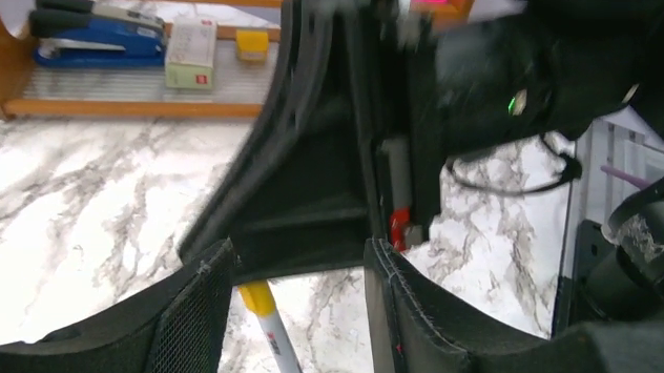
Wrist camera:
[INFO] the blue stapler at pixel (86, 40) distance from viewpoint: 539 millimetres
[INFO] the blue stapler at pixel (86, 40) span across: 63 millimetres
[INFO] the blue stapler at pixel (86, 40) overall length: 145 millimetres
